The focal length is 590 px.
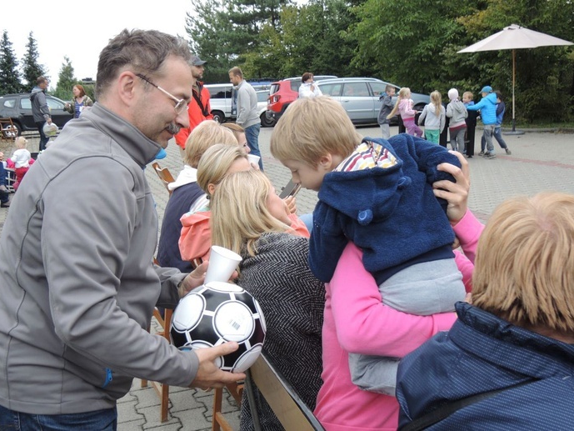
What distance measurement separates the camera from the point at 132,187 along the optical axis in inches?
61.9

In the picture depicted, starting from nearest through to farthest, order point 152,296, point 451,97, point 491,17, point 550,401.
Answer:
point 550,401 → point 152,296 → point 451,97 → point 491,17

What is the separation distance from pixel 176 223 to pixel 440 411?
9.28ft

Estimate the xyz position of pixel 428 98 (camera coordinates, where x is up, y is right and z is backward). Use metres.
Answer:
(4.14, 5.03, -21.05)

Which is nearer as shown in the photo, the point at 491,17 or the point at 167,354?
the point at 167,354

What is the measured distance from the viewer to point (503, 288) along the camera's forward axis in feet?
4.09

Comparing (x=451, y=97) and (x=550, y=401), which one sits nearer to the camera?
(x=550, y=401)

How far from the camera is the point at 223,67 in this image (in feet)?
157

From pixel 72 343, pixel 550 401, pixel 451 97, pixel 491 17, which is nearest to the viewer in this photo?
pixel 550 401

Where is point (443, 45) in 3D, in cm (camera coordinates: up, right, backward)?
(634, 584, -2211)

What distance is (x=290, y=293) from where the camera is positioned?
2168 mm

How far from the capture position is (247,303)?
188 cm

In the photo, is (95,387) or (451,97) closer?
(95,387)

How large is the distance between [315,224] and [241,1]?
48.4m

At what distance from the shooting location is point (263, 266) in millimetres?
2267

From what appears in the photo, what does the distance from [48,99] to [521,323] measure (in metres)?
26.7

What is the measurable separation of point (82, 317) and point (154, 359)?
23cm

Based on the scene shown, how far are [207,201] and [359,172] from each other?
6.40 ft

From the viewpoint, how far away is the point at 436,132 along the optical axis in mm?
13028

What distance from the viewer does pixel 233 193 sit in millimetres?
2560

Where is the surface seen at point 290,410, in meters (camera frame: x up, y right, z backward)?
(-0.58, 0.01, -1.76)

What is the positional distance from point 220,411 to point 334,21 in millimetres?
34266

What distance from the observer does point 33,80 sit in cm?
4872
